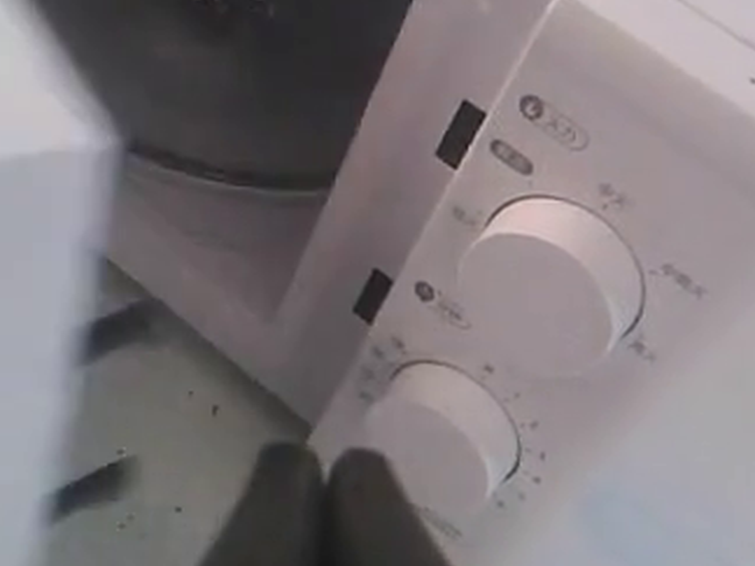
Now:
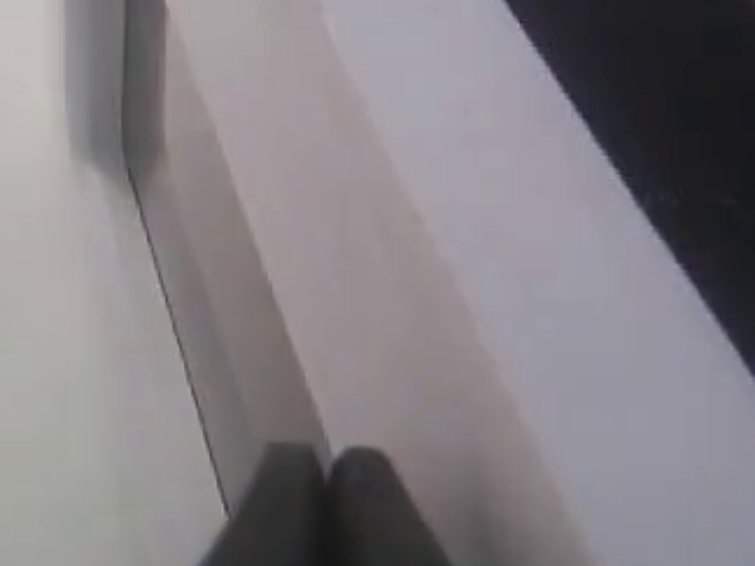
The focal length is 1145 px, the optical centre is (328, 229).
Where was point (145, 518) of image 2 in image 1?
out of view
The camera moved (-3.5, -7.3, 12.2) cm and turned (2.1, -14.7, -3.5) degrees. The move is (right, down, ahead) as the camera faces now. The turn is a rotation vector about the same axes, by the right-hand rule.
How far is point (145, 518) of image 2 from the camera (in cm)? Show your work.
In image 1: out of view, so can't triangulate
Estimated depth ≈ 37.2 cm
